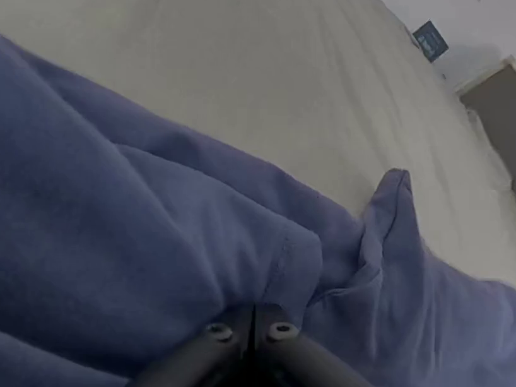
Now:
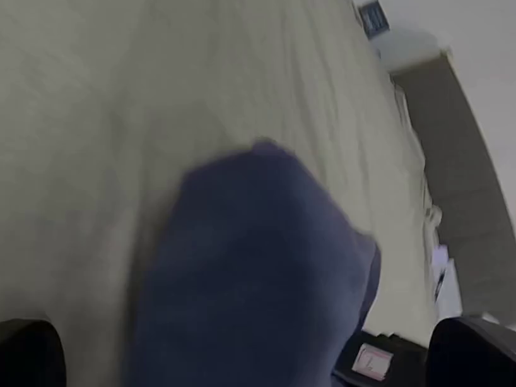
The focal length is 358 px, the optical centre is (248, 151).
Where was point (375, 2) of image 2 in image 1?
[428, 24]
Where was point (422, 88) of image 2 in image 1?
[493, 102]
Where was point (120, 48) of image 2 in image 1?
[104, 14]
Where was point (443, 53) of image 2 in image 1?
[507, 63]
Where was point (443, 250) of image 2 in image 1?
out of view
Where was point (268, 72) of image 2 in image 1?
[297, 63]
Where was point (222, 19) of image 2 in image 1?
[234, 10]
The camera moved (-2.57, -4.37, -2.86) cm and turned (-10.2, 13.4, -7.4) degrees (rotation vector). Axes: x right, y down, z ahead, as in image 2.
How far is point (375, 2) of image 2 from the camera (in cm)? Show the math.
Match in image 1: (428, 24)
Lens distortion: too large to triangulate
Depth ≈ 127.3 cm
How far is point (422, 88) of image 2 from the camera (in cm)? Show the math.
Match in image 1: (493, 102)
Lens distortion: too large to triangulate
Depth ≈ 137.4 cm
